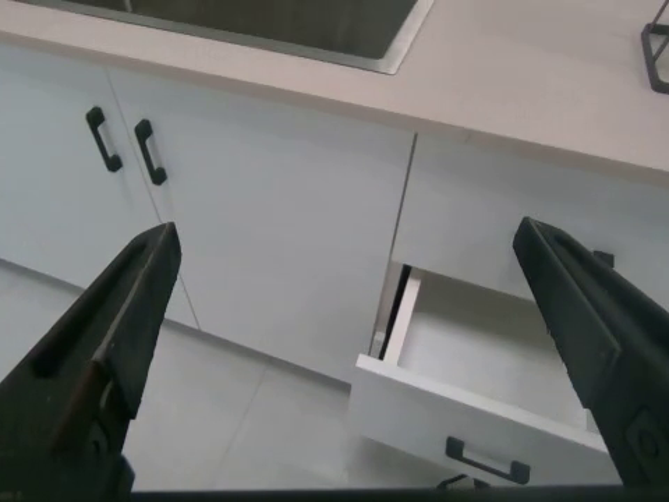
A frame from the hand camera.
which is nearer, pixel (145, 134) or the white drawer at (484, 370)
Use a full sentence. Of pixel (145, 134) and the white drawer at (484, 370), the lower depth value goes to pixel (145, 134).
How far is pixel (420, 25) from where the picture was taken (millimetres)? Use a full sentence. The camera is separated from pixel (420, 25) by 579 millimetres.
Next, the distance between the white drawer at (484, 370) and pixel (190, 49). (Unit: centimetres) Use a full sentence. Taking depth into account, the white drawer at (484, 370) and pixel (190, 49) are 61.3 centimetres apart.
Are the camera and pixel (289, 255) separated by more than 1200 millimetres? no
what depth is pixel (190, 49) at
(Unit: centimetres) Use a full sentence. Looking through the camera, pixel (190, 49) is about 49.6 centimetres away.
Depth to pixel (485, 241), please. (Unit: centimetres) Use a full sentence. From the viewpoint of this photo, pixel (485, 241) is 54.7 centimetres away.
